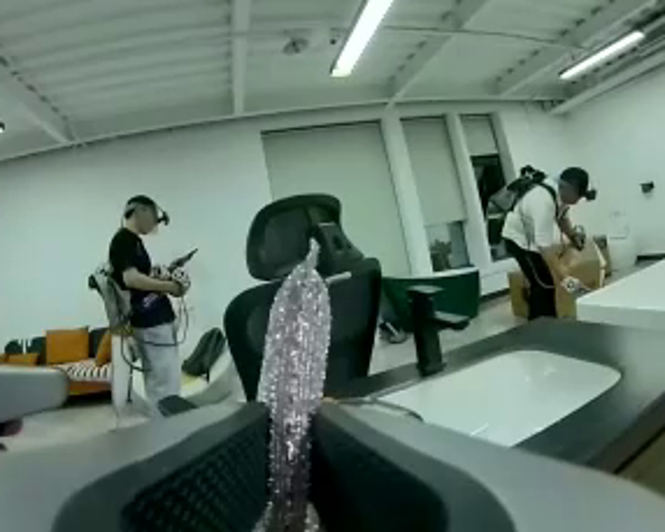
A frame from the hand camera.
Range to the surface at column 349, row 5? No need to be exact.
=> Around 8 feet
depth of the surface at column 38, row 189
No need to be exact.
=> Around 10 feet
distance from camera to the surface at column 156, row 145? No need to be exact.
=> Around 11 feet
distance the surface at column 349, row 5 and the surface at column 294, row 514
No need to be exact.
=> Around 10 feet
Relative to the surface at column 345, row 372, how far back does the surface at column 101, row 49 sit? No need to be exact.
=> Around 4 feet
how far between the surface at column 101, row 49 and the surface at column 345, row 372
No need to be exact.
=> Around 10 feet
